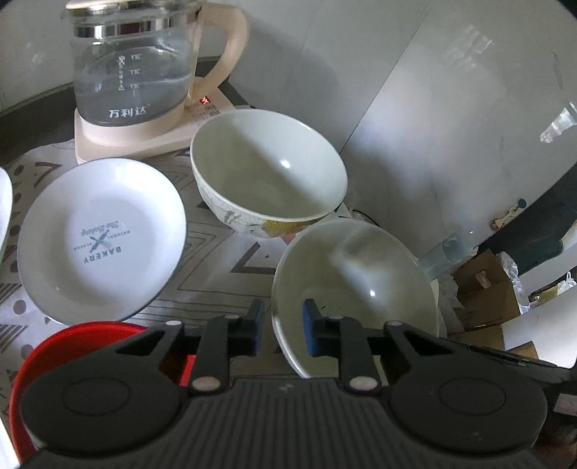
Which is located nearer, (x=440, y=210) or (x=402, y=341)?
(x=402, y=341)

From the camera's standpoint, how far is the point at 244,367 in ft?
0.699

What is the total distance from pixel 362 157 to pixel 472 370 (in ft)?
3.242

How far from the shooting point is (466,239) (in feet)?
1.731

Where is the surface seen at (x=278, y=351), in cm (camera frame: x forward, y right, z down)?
(23.0, -0.5, 9.9)

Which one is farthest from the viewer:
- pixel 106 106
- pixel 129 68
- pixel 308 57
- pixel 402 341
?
pixel 308 57

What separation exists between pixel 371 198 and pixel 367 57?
54.1 cm

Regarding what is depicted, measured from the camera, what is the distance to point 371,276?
0.241 m

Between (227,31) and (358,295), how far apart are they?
327 mm

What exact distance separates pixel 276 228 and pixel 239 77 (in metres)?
0.414

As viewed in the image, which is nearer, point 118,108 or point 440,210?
point 118,108

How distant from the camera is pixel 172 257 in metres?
0.216

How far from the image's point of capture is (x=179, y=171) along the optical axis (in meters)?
0.290

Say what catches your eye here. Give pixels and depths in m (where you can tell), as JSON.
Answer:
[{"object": "patterned white bowl", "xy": [268, 173], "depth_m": 0.319}, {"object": "red plate", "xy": [83, 346], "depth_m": 0.122}, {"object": "glass kettle", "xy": [133, 68]}, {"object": "plain white bowl", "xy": [355, 284], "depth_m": 0.243}]

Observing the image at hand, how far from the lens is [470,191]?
655mm

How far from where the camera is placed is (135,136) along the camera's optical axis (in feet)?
0.838

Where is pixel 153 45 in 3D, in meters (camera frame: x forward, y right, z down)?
(0.181, -0.123, -0.184)

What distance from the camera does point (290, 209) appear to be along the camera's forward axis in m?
0.305
